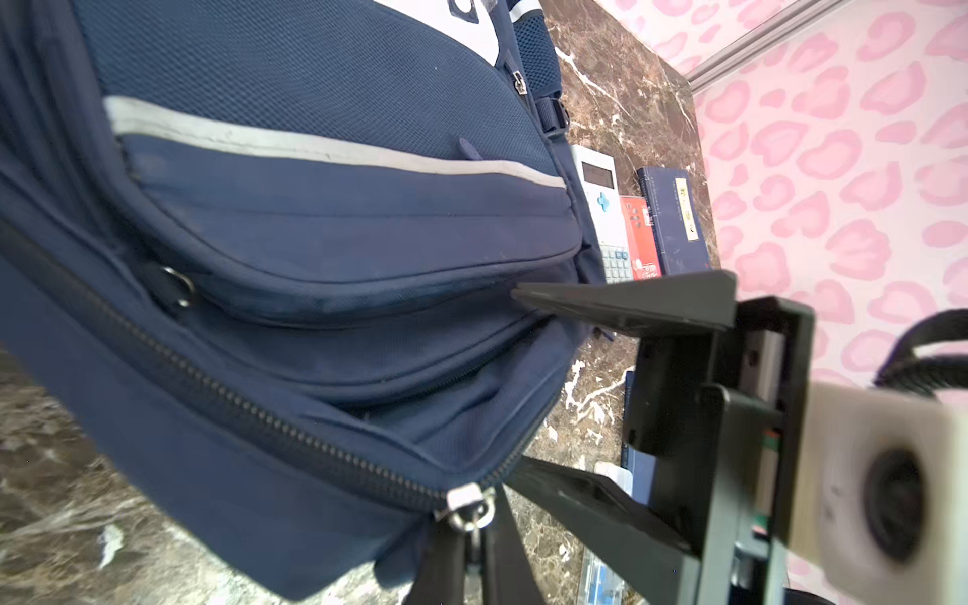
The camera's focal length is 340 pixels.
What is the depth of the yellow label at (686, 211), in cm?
50.5
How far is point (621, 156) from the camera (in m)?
0.466
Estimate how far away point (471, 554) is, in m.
0.068
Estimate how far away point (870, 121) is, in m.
0.517
